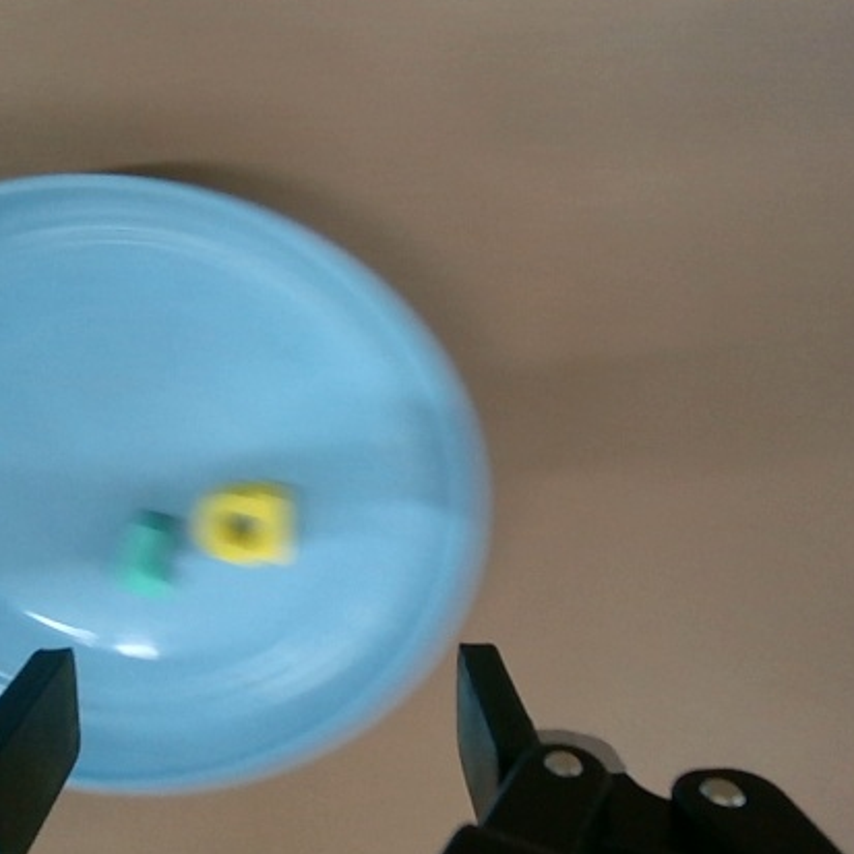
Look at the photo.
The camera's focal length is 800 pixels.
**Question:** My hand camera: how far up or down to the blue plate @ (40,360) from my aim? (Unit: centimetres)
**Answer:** 6.1 centimetres up

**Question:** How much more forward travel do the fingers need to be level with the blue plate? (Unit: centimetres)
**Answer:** 6.2 centimetres

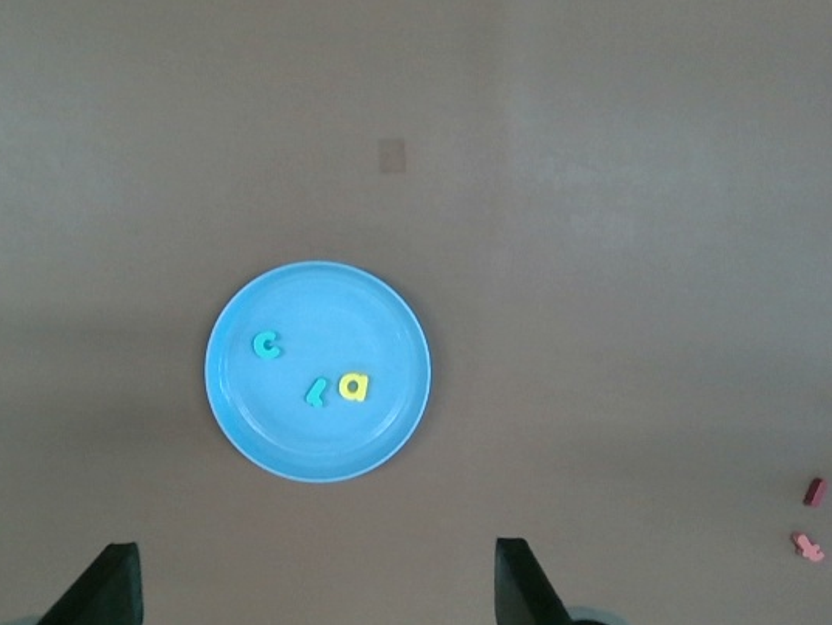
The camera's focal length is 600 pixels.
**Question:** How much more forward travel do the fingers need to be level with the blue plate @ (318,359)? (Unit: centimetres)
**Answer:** 38.4 centimetres

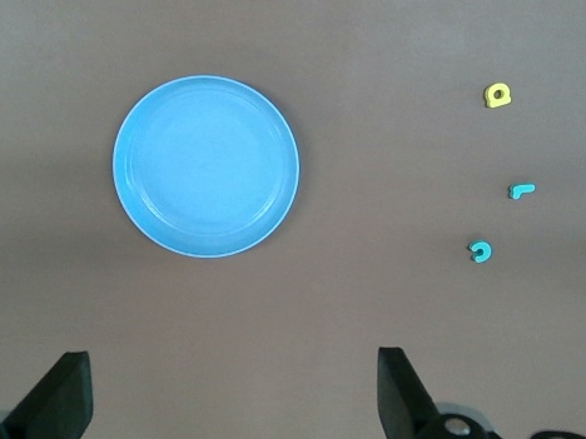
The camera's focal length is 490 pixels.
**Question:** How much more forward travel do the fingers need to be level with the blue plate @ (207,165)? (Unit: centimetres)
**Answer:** 37.8 centimetres

